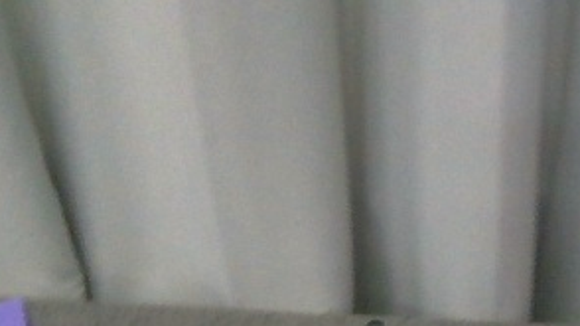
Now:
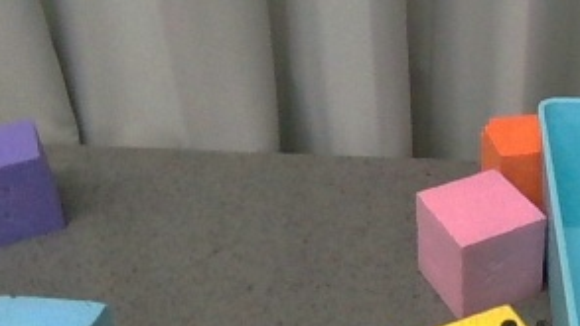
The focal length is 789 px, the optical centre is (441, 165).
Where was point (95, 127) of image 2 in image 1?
[107, 276]
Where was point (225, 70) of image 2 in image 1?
[290, 214]
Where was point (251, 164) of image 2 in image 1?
out of view
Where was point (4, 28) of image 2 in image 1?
out of view
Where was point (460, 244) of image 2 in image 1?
out of view
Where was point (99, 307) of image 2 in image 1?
out of view
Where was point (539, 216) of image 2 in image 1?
out of view
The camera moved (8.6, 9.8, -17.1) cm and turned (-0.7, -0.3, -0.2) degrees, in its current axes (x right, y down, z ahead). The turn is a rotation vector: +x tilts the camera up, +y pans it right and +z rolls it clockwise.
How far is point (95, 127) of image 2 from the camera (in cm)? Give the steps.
In image 1: (107, 276)
Lens distortion: small
Without the rotation = (107, 276) rotated by (0.7, 0.3, 0.2) degrees = (112, 265)
Shift in y = 265 - 127 = 138 px
Pixels from centre = 265 - 165 = 100 px
Depth = (focal length × move down - pixels from centre × move ahead) / shift = (789 × 9.8 - 100 × (-17.1)) / 138 = (7732.2 - (-1710)) / 138 = 9442.2 / 138 = 68.4 cm
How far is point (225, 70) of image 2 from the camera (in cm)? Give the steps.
In image 1: (290, 214)
Lens distortion: small
Without the rotation = (290, 214) rotated by (0.7, 0.3, 0.2) degrees = (294, 204)
Shift in y = 204 - 70 = 134 px
Pixels from centre = 204 - 165 = 39 px
Depth = (focal length × move down - pixels from centre × move ahead) / shift = (789 × 9.8 - 39 × (-17.1)) / 134 = (7732.2 - (-666.9)) / 134 = 8399.1 / 134 = 62.7 cm
